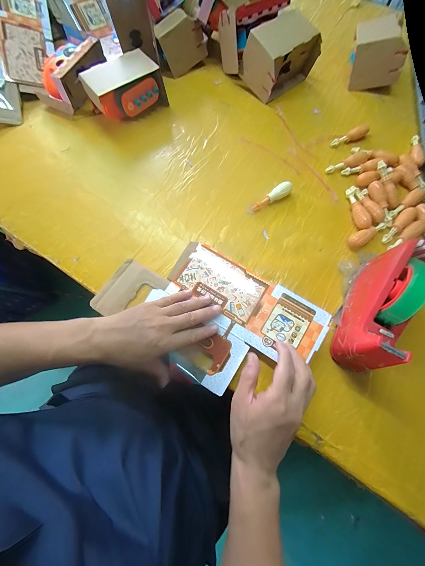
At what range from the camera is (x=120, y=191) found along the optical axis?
0.492 metres

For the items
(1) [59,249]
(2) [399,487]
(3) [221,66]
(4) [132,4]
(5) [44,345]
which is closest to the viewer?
(5) [44,345]

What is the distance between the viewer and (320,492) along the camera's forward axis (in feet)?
3.058

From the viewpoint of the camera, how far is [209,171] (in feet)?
1.676

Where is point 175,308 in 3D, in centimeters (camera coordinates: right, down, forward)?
(-5.9, 4.0, 35.7)

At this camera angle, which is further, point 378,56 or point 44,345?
point 378,56

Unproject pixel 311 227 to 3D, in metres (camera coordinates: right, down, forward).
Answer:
(0.201, -0.113, 0.466)

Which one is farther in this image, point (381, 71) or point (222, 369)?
point (381, 71)

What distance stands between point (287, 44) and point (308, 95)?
5.47 inches

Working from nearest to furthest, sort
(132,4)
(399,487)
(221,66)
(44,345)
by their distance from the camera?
1. (44,345)
2. (399,487)
3. (132,4)
4. (221,66)

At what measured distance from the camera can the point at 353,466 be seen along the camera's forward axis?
1.088ft

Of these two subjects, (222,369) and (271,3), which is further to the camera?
(271,3)

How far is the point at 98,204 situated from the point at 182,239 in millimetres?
200

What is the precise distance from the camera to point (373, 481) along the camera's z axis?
1.073 feet

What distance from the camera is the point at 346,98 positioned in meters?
0.597

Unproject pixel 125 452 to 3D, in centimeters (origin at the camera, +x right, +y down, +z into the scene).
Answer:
(-10.8, 21.1, 28.5)

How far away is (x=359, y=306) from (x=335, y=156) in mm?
380

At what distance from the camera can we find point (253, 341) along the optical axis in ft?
1.210

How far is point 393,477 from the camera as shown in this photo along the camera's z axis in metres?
0.330

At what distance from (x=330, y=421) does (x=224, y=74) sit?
845 mm

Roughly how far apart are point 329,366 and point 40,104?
0.888 metres

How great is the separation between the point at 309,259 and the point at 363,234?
11.0 centimetres

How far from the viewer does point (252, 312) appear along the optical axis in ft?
1.259
